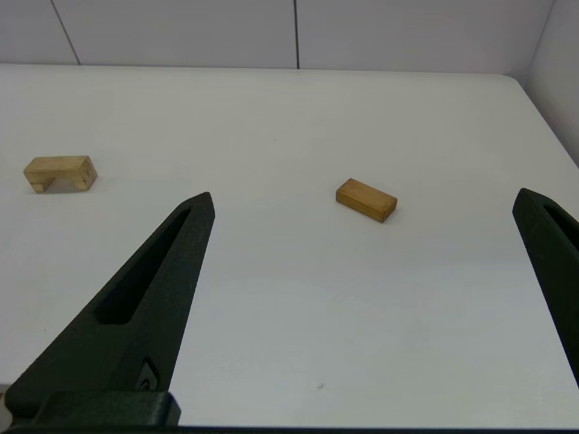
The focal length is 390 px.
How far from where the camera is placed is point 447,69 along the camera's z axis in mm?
640

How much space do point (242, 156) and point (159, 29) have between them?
1.073ft

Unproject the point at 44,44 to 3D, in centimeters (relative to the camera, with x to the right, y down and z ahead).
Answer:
(-41.7, -29.6, 70.9)

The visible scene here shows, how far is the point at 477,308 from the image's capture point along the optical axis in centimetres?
31.1

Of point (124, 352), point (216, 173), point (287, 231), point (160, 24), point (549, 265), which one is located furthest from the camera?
point (160, 24)

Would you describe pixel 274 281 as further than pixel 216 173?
No

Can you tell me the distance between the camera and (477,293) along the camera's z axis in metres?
0.32

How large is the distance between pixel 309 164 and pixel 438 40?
342mm

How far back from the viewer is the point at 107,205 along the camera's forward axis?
0.44 m

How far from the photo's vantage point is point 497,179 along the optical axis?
1.413 ft

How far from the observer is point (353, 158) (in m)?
0.48

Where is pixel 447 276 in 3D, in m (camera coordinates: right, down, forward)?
(0.142, 0.053, 0.337)

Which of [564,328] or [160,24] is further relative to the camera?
[160,24]

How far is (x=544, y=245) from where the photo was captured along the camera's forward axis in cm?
10.1

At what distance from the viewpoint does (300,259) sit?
1.193 feet

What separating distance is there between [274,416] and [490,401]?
150mm

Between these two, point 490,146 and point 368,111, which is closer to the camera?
point 490,146

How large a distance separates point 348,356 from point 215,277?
13.8 cm

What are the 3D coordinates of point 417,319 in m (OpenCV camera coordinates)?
(0.105, 0.084, 0.309)

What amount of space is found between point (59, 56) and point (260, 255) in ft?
1.98

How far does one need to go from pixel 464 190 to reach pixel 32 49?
0.75 meters

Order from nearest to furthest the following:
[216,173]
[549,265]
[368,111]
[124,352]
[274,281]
[124,352] → [549,265] → [274,281] → [216,173] → [368,111]

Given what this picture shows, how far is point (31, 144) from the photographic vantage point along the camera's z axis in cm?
54.0
